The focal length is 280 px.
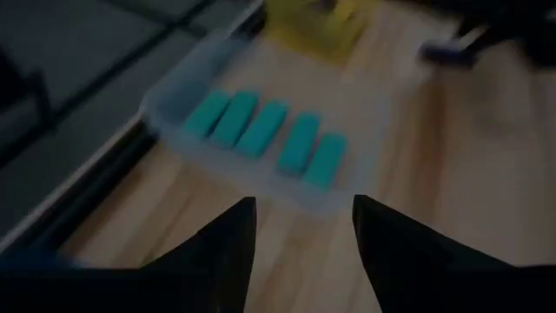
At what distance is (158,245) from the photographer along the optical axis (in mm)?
225

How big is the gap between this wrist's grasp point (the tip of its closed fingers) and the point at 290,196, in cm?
15.1

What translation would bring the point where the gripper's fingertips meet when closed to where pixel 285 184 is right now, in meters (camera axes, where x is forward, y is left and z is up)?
(0.156, 0.005, -0.005)

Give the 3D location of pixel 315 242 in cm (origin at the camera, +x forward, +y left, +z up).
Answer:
(24.0, -3.1, -7.1)

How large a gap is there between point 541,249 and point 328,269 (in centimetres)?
20.5

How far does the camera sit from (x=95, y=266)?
21.2 centimetres

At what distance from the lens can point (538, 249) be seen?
257 millimetres

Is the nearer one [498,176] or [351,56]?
[498,176]

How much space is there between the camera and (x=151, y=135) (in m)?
0.269

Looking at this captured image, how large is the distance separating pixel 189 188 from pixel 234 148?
0.182ft

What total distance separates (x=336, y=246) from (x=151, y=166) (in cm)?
18.2

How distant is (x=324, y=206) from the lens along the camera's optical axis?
259 millimetres

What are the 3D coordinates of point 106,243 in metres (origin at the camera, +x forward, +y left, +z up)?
(0.221, 0.138, -0.067)

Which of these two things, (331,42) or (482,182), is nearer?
(482,182)

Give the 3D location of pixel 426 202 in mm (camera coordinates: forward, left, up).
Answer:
(272, -142, -42)

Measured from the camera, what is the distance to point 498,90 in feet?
1.229

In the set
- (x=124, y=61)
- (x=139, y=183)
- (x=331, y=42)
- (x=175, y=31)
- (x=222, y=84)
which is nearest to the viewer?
(x=139, y=183)

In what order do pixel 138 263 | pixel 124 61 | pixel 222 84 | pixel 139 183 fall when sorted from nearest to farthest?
pixel 138 263 < pixel 139 183 < pixel 222 84 < pixel 124 61

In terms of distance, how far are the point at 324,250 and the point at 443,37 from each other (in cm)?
39.1

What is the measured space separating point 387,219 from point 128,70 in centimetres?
157.3

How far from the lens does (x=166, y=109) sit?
0.802ft

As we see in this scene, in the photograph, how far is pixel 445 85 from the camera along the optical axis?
0.369 metres

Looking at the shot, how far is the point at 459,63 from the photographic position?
39.7cm

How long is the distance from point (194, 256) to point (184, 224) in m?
0.187

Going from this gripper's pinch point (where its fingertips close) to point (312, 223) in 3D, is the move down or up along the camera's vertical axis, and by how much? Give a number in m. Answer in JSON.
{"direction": "down", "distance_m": 0.037}

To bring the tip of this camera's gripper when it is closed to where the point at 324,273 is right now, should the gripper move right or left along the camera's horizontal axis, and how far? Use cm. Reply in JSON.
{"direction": "right", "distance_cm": 2.6}

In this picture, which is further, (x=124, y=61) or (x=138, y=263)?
(x=124, y=61)
